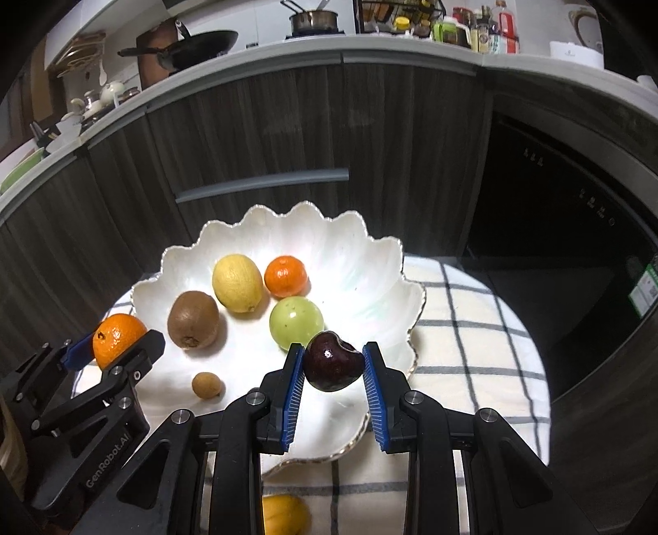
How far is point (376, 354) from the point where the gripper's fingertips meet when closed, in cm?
3.3

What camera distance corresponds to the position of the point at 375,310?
230mm

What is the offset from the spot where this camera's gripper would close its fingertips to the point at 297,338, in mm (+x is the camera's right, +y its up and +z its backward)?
(-30, -9, -76)

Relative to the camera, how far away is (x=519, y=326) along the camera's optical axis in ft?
0.75

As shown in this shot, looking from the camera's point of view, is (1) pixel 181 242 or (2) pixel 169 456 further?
(1) pixel 181 242

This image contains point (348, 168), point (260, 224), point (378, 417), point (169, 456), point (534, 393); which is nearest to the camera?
point (169, 456)

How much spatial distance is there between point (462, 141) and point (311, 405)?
0.74m

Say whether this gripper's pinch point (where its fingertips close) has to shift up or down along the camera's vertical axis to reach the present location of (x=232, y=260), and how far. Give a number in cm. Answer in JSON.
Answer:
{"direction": "up", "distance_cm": 6.0}

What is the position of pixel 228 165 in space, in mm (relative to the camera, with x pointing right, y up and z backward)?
(-313, 353, -654)

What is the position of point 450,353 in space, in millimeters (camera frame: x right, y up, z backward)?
(113, -67, -221)

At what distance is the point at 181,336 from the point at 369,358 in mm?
189

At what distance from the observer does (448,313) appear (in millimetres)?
252

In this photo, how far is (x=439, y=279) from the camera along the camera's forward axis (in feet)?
0.94

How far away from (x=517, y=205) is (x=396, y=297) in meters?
0.51

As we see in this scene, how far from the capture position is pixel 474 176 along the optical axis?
0.65 m

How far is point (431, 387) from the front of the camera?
0.20 meters

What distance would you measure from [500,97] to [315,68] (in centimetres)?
47.5

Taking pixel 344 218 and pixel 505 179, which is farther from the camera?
pixel 505 179

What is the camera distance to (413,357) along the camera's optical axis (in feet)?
0.48

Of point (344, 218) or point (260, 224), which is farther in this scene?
point (260, 224)

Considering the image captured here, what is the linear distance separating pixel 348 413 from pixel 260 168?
2.294ft

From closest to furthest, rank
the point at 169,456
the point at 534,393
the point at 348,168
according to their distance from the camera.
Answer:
the point at 169,456, the point at 534,393, the point at 348,168

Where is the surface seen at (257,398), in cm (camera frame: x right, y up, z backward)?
(-2.4, -3.7, -7.2)

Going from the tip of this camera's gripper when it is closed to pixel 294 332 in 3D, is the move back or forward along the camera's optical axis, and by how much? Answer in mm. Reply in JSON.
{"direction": "forward", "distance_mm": 75}

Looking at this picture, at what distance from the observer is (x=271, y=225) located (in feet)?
0.99

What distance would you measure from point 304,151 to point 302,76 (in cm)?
21.9

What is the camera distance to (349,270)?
0.879 ft
